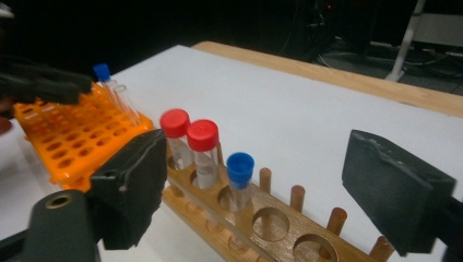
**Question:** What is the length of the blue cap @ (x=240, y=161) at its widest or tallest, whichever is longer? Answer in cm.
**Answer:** around 2.1 cm

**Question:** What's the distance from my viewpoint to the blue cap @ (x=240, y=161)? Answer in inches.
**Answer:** around 5.6 in

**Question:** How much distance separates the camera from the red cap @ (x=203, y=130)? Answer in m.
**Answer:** around 0.151 m

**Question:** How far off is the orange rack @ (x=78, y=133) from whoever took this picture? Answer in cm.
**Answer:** around 30.8 cm

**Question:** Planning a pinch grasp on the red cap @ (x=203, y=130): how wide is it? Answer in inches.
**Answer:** around 0.8 in

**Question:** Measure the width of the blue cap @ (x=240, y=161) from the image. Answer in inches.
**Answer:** around 0.6 in

